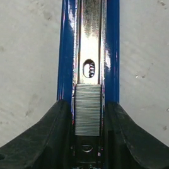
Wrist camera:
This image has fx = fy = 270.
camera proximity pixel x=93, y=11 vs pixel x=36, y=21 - pixel x=93, y=11
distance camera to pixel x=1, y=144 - 16.3 cm
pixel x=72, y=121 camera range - 13.6 cm
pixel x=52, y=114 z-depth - 12.0 cm
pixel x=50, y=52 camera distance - 16.4 cm
